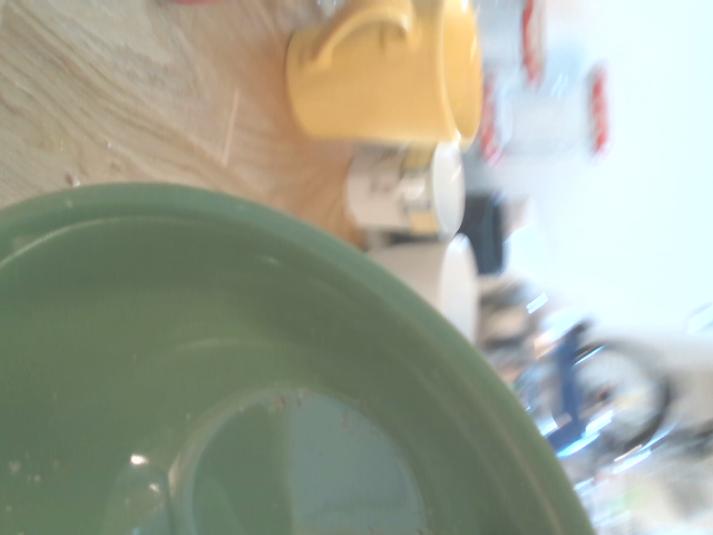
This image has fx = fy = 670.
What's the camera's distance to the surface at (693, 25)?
678 millimetres.

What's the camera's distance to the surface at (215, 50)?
383 millimetres.

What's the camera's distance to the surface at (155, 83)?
340 millimetres.

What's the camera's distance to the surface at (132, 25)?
326 millimetres.

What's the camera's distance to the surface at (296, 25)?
458 millimetres.

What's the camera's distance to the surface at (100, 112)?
310 millimetres.

